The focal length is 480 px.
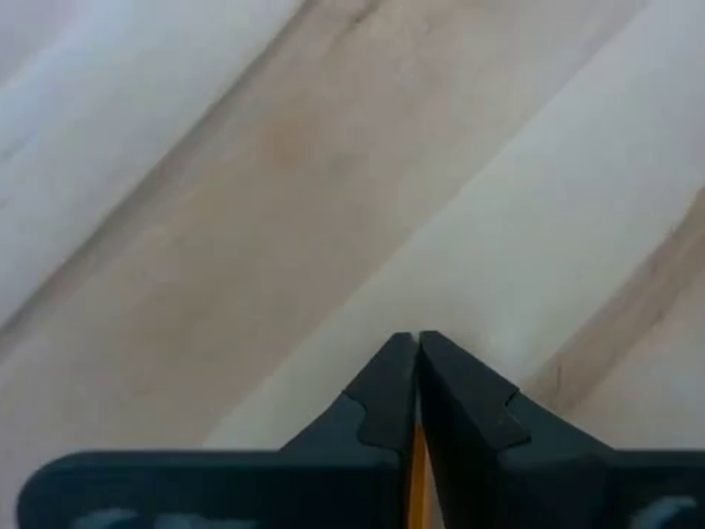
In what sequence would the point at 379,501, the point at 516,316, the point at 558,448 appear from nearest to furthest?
the point at 379,501 < the point at 558,448 < the point at 516,316

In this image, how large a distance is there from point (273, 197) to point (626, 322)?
97 mm

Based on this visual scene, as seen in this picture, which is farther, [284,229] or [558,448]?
[284,229]

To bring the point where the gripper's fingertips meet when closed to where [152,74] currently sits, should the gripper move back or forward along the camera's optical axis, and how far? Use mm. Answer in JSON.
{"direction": "forward", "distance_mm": 19}

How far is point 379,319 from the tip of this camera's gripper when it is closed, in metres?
0.016

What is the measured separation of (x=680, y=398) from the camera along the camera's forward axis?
11.6 centimetres

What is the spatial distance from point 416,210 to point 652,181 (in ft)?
0.208

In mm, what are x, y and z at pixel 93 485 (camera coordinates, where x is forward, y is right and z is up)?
(36, -19, -17)

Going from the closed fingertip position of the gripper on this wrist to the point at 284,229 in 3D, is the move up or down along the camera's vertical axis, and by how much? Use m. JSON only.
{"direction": "up", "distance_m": 0.029}

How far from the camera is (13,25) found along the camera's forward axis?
0.414 feet

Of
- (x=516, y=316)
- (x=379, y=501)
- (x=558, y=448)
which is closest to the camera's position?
(x=379, y=501)

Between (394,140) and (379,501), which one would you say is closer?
(379,501)

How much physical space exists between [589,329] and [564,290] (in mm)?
12

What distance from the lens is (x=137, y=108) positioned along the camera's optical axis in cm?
12.8

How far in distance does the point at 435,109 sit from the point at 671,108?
0.063 m

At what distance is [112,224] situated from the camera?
127mm

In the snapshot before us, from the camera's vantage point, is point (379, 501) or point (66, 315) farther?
point (66, 315)

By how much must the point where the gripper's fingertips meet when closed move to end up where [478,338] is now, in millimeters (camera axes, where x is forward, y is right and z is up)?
(10, 17, 1)

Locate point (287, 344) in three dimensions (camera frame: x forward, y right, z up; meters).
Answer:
(0.121, -0.016, -0.020)

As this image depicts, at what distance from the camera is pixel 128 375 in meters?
0.123

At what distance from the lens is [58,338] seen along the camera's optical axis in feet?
0.409

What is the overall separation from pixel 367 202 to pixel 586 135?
61 mm

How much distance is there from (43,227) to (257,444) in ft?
0.261

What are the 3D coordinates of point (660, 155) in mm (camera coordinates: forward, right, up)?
(123, 82, 29)

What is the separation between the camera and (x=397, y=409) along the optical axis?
6.7 cm

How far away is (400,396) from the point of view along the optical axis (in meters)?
0.072

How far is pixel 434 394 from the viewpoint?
8.4 centimetres
